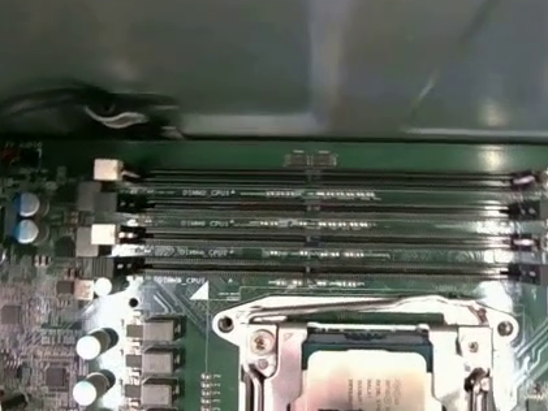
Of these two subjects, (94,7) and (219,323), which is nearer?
(94,7)

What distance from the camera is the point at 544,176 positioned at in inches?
6.26

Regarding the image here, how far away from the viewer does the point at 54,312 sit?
0.591ft

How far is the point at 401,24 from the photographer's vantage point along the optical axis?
0.301 feet

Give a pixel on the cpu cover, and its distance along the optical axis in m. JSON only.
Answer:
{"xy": [470, 397], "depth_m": 0.163}

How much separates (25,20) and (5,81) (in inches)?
1.69

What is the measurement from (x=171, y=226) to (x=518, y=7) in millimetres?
128

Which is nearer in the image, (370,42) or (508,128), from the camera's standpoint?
(370,42)

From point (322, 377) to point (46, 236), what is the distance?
106mm

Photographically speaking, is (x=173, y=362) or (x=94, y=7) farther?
(x=173, y=362)

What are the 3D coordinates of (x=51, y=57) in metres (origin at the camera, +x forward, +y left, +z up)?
(0.120, 0.051, 0.034)

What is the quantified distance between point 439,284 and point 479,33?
0.326 ft

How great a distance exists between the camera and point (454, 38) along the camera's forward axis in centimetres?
9.5

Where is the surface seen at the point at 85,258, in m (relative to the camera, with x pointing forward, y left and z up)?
(0.181, 0.065, -0.018)

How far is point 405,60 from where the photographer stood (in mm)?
108

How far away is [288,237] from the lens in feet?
0.574

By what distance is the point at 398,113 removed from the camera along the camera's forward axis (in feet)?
0.487

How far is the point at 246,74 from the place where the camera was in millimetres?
128
